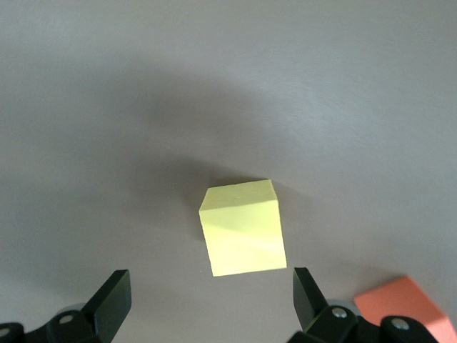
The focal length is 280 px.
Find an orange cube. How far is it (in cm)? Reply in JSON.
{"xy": [397, 304], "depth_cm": 26.1}
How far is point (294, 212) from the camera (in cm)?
27.4
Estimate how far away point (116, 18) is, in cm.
23.8
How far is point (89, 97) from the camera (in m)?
0.26
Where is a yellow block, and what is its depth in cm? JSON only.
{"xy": [243, 228], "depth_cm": 21.7}
